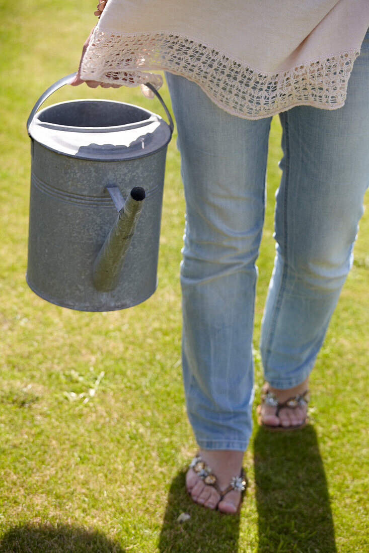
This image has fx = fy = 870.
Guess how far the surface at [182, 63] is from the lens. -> Close to 123.6 centimeters.
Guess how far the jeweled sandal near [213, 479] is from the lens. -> Close to 152.8 centimeters.
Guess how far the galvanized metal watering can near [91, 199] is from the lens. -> Close to 129.1 centimeters.
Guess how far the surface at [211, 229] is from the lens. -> Close to 138.4 centimeters.
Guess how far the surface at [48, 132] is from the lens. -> Close to 130.6 centimeters.
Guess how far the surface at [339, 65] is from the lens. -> Close to 121.5 centimeters.
